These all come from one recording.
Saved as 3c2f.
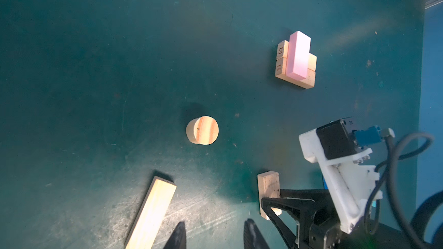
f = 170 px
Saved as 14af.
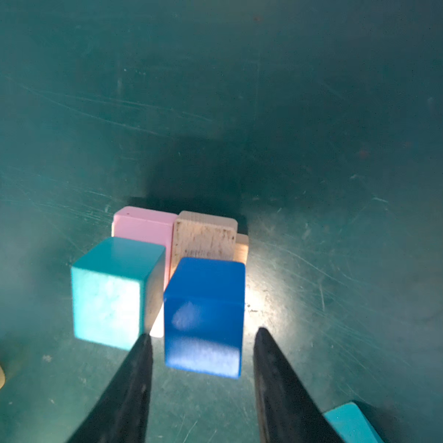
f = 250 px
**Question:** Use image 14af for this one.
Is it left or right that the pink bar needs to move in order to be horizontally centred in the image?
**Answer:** Right.

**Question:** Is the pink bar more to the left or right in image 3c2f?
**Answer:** Right.

